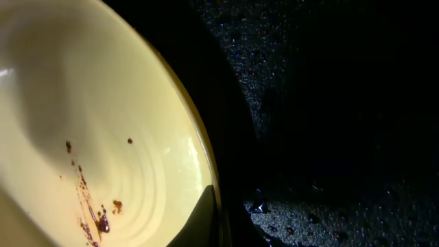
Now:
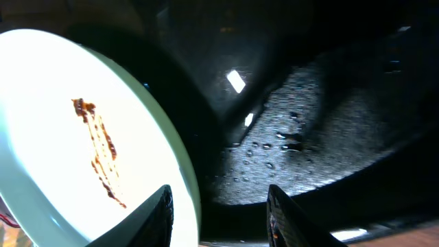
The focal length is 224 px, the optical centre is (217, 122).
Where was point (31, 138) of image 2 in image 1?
out of view
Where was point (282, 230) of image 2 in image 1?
on the gripper
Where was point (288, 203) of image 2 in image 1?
on the gripper
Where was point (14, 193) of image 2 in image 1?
out of view
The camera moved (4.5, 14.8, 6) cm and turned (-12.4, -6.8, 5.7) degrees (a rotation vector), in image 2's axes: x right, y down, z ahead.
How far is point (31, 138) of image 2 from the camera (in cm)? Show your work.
Same point in image 1: out of view, so can't triangulate
Depth by eye ≈ 18.8 cm
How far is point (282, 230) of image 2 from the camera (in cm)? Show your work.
Same point in image 1: it moves with the camera, so can't triangulate
Depth by eye ≈ 7.6 cm
